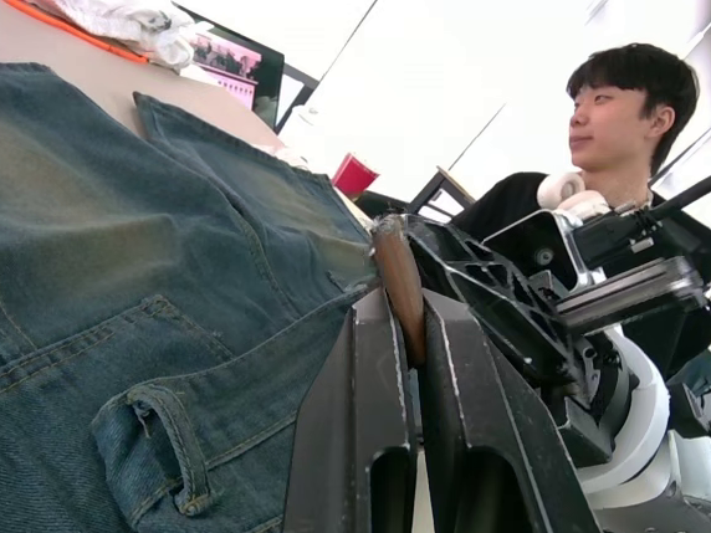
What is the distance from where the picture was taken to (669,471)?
0.613ft

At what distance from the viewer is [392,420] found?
0.063 meters

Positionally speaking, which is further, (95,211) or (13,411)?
(95,211)

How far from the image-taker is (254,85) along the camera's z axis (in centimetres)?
100.0

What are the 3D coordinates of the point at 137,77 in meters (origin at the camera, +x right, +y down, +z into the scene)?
(-0.238, -0.206, 0.534)

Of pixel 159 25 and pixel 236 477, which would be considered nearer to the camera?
pixel 236 477

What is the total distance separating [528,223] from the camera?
0.649 feet

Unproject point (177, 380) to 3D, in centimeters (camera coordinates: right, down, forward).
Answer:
(-7.6, 4.8, 20.6)

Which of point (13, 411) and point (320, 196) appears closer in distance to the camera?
point (13, 411)

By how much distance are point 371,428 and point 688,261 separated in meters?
0.135

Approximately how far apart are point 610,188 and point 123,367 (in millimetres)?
892

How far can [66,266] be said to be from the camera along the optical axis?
0.224 metres

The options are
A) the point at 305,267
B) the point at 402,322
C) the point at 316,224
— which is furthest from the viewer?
the point at 316,224

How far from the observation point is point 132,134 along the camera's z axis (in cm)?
38.4

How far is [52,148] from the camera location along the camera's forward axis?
30.2cm

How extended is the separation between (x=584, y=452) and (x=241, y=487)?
0.406 ft

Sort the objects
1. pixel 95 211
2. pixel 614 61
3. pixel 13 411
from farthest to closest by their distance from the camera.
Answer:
pixel 614 61 → pixel 95 211 → pixel 13 411

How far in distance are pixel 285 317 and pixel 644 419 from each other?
208 millimetres

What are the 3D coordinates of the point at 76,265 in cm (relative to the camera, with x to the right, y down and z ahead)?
(-13.1, -0.1, 22.9)

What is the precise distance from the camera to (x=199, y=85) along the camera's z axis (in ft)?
2.208

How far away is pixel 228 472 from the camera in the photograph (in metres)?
0.185

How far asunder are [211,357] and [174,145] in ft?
0.902

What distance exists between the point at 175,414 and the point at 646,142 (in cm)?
92.5
